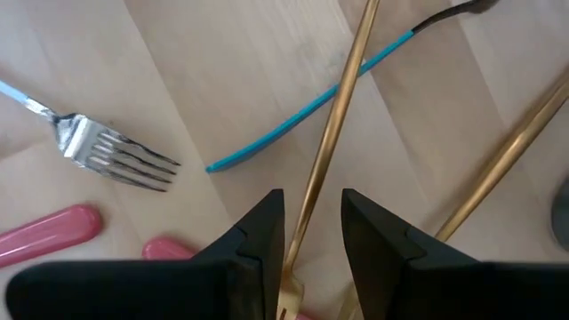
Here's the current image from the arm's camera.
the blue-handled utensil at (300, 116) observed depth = 0.135 meters
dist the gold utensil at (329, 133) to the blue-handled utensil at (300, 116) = 0.016 meters
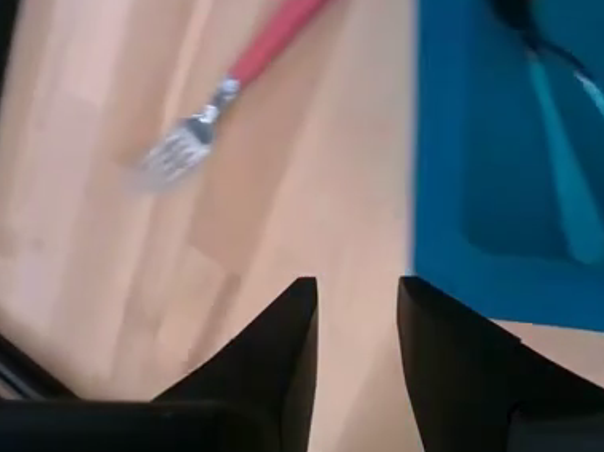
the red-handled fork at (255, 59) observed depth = 0.287 meters
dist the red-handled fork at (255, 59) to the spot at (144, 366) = 0.229 meters
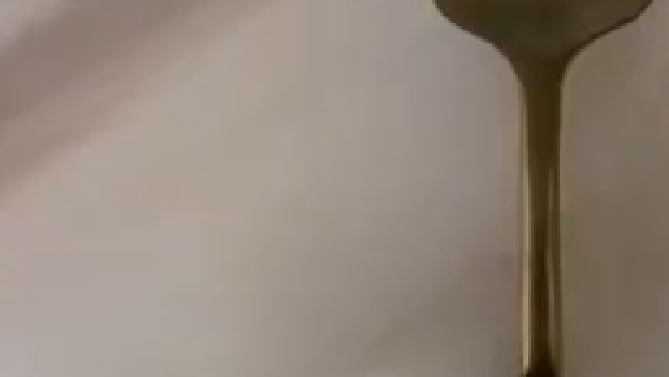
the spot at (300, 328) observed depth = 0.120 meters
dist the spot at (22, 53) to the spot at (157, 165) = 0.025 meters
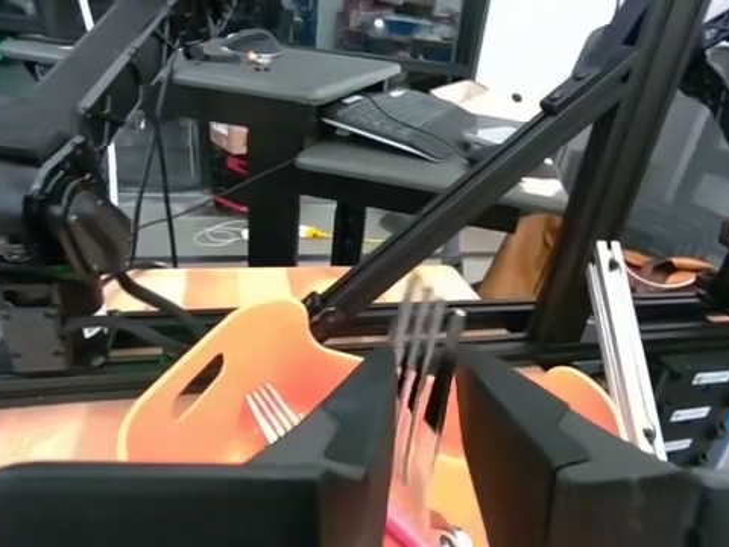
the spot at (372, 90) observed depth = 0.887 meters
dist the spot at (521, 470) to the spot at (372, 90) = 0.893 meters
